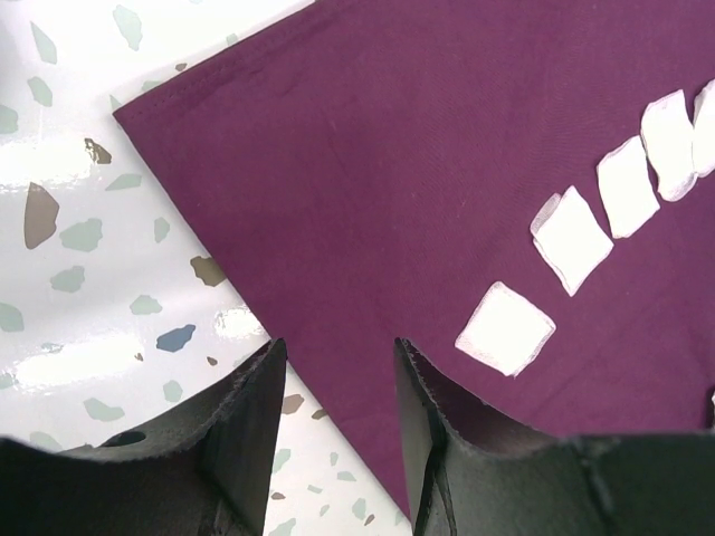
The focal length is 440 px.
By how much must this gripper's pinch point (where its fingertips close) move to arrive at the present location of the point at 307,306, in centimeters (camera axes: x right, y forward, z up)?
(-2.3, 8.7, 0.6)

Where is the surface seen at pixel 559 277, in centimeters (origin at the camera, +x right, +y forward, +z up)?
(13.7, 30.6, -0.4)

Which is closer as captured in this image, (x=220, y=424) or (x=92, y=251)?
(x=220, y=424)

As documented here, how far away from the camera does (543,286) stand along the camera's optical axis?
0.302 m

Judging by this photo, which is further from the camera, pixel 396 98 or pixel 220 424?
pixel 396 98

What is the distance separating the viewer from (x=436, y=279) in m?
0.265

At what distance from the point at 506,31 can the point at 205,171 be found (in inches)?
7.32

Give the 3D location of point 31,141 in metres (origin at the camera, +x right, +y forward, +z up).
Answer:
(-0.136, 0.175, 0.053)

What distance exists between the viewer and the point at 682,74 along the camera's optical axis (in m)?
0.312

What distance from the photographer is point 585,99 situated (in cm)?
28.1

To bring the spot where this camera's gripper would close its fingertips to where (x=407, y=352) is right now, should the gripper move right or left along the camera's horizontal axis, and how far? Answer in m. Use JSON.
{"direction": "right", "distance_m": 0.021}

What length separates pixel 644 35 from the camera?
289 mm

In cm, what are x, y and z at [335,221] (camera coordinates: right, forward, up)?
(-1.5, 23.1, 2.6)

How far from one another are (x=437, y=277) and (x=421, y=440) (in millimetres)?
184

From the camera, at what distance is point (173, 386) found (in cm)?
21.9

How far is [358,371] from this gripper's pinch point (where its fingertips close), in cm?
11.2

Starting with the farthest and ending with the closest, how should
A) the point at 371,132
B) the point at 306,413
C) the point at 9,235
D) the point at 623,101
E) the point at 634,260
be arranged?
1. the point at 634,260
2. the point at 623,101
3. the point at 306,413
4. the point at 371,132
5. the point at 9,235

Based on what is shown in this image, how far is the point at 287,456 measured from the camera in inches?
9.99

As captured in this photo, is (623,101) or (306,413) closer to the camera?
(306,413)

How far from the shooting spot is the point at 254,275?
0.220 meters

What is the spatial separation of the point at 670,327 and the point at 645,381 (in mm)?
52

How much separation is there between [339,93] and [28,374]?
19.5cm

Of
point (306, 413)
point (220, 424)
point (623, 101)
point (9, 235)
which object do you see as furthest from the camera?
point (623, 101)

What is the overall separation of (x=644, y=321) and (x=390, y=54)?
11.70 inches

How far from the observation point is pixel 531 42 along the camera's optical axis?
0.255 m

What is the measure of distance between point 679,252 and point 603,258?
91 millimetres

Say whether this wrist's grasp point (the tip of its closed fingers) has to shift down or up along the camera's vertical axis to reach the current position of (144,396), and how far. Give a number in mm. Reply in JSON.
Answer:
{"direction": "down", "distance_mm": 38}
